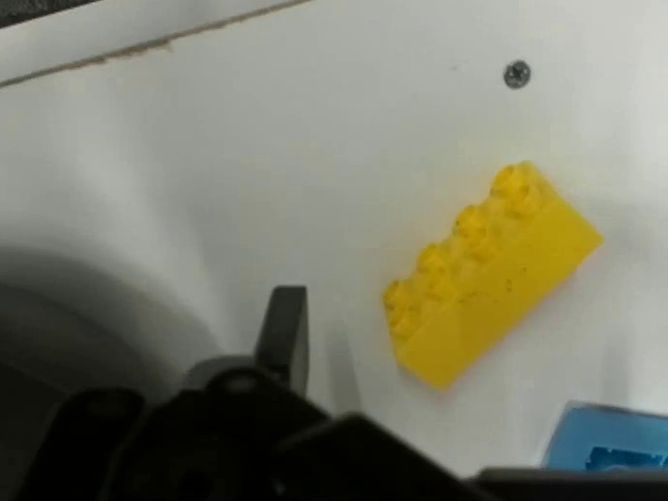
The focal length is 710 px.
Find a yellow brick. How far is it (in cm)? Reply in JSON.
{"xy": [521, 240], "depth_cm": 25.4}
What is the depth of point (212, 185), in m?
0.253
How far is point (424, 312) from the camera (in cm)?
26.7
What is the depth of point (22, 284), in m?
0.260
